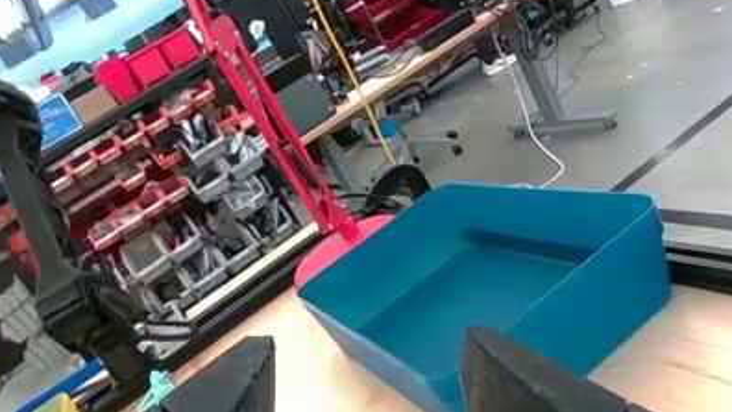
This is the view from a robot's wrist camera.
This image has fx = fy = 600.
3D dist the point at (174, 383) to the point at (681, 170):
237cm.
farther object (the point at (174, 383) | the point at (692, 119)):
The point at (692, 119).
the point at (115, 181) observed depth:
229cm.
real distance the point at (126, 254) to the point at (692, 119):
252cm.
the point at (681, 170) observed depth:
249cm.
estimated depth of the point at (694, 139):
267cm.
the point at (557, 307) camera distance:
34cm.
